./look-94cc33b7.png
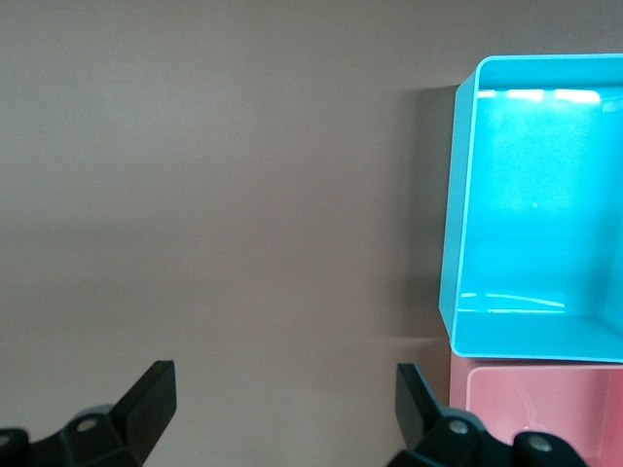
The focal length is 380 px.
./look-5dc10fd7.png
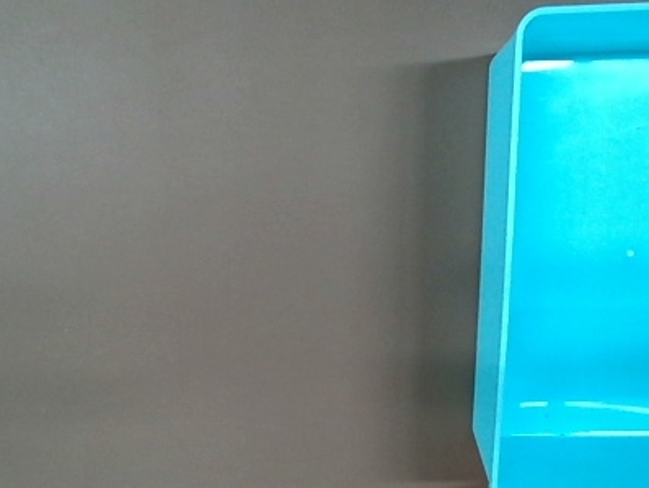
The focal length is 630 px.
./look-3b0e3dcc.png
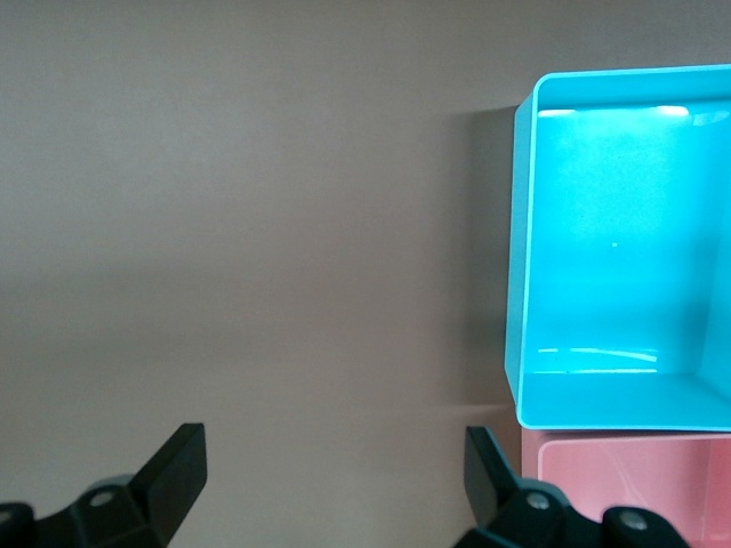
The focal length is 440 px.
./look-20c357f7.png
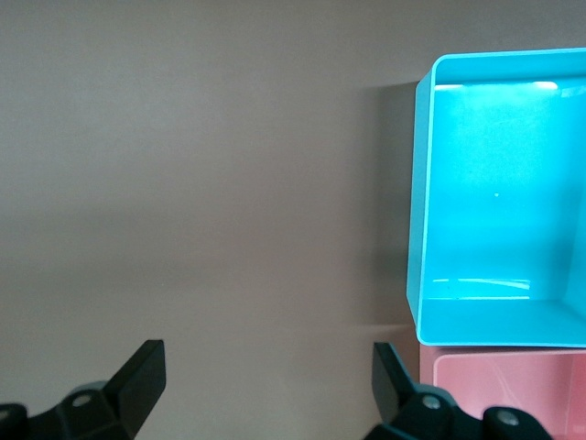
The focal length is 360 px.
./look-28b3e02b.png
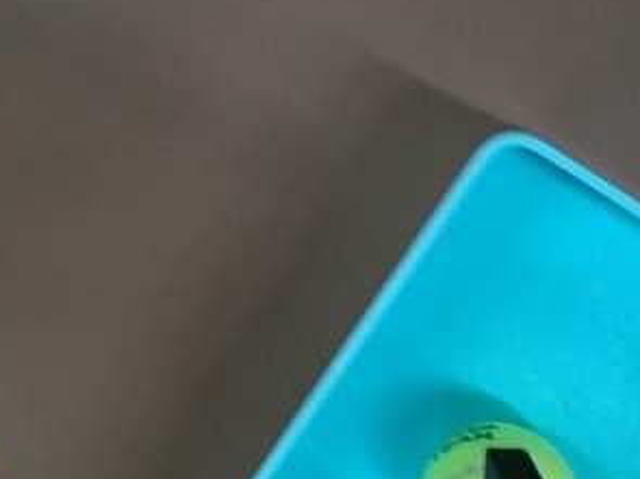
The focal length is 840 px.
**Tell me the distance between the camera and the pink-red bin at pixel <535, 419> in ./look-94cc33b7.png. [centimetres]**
I'd say 54.9 centimetres.

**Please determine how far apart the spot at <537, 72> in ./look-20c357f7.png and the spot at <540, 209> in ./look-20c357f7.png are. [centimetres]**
The distance is about 17.4 centimetres.

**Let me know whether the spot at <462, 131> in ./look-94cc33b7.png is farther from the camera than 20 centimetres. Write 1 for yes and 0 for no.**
1

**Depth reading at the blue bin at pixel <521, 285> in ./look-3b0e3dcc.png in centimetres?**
Its depth is about 41.4 centimetres.

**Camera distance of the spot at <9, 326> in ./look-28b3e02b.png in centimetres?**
41.9 centimetres.

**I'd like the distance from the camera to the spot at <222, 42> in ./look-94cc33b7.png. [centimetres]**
It's roughly 45.6 centimetres from the lens.

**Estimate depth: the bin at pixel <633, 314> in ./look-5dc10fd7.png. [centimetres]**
It's roughly 50.0 centimetres from the lens.

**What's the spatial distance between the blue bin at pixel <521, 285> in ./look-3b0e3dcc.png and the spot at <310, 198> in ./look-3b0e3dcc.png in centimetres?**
Roughly 23.6 centimetres.

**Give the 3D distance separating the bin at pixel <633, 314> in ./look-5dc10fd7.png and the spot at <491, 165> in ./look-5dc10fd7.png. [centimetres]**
Straight line: 17.1 centimetres.

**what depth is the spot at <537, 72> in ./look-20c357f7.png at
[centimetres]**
Roughly 40.0 centimetres from the viewpoint.

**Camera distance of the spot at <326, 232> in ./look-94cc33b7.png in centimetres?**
Close to 50.4 centimetres.

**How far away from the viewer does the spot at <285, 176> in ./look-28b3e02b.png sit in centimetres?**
Looks like 36.9 centimetres.

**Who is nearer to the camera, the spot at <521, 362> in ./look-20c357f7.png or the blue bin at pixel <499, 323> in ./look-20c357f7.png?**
The blue bin at pixel <499, 323> in ./look-20c357f7.png is the nearer one.

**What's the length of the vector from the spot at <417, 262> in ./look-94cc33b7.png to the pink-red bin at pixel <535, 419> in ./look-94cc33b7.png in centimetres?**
Approximately 30.4 centimetres.

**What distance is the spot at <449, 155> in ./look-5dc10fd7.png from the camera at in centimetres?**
Looks like 48.0 centimetres.

